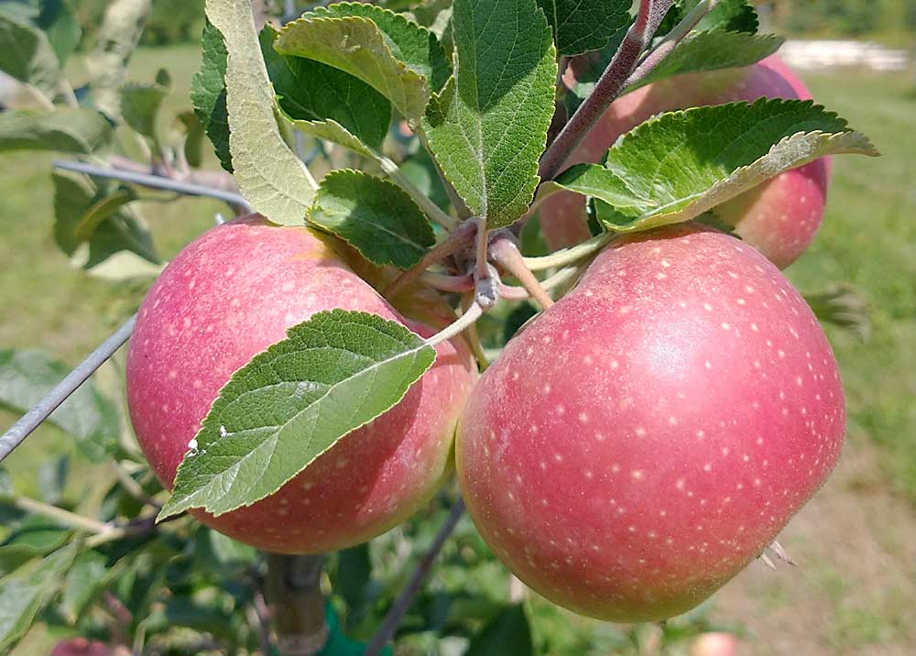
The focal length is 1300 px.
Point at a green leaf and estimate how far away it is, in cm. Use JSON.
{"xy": [705, 159], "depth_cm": 27.5}
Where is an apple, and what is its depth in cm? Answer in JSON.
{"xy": [653, 428], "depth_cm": 25.3}
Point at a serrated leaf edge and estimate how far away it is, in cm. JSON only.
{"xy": [271, 350], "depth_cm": 24.1}
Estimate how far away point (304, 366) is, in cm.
24.5
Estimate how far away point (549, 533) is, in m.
0.261
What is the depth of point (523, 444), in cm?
26.1
